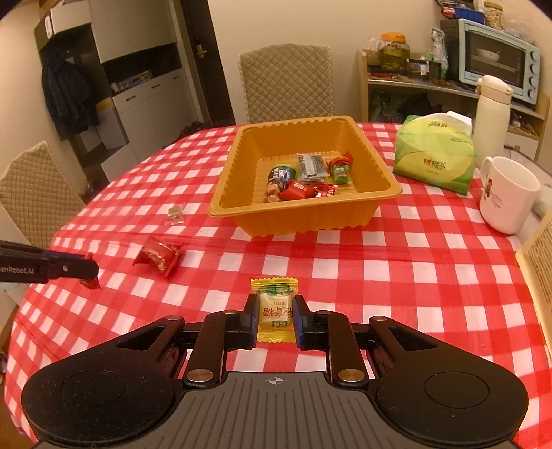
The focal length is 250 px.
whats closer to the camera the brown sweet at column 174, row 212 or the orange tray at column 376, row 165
I'd say the orange tray.
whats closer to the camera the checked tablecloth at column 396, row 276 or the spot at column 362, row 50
I'd say the checked tablecloth at column 396, row 276.
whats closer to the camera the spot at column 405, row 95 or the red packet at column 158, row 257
I'd say the red packet at column 158, row 257.
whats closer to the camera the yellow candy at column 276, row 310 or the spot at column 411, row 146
I'd say the yellow candy at column 276, row 310.
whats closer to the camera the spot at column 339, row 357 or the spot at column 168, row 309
I'd say the spot at column 339, row 357.
